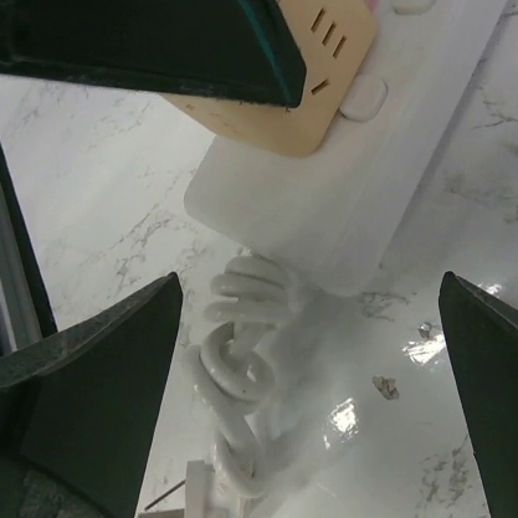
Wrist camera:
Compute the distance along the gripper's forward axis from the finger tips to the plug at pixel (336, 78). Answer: About 52 mm, forward only.
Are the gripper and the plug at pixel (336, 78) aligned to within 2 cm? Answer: No.
